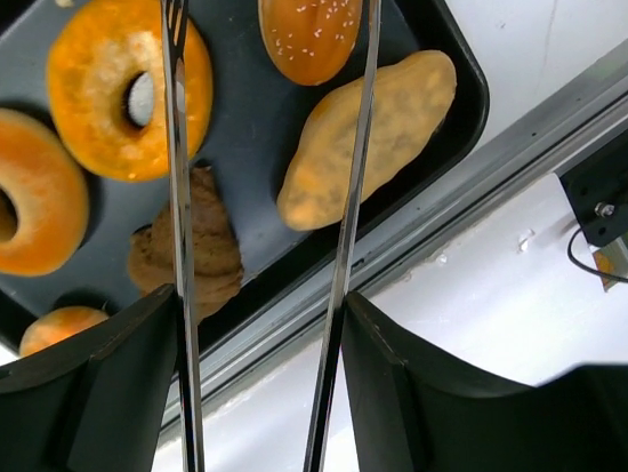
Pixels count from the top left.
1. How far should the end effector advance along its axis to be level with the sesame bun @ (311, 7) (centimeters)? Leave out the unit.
14.7
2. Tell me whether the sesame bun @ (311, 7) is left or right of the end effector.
right
